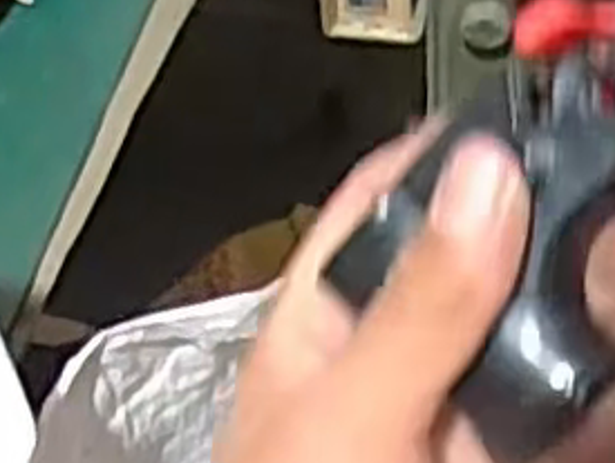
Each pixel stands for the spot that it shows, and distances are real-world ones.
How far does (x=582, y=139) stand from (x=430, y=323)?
0.142 feet

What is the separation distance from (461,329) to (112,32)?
0.412 meters

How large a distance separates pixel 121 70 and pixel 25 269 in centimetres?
10.7

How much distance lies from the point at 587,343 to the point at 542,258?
19 mm

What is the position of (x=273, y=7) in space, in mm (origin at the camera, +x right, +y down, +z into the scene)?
(-15, -104, 670)

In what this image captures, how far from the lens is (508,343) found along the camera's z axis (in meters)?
0.269

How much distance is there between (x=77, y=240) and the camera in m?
0.588

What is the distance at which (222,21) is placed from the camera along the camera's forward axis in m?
0.654

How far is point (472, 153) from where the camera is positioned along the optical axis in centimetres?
25.2

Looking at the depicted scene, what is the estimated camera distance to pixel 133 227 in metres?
0.612

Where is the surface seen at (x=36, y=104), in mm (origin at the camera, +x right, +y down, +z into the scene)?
(-115, -54, 616)

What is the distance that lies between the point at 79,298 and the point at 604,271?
13.52 inches

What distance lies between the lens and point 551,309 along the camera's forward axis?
0.269 metres

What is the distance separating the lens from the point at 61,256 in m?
0.581

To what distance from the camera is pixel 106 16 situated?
0.643 m

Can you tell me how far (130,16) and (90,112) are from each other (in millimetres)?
57

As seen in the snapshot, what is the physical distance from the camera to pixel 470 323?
255 mm

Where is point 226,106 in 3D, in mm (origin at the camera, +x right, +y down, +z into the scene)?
(-36, -56, 644)
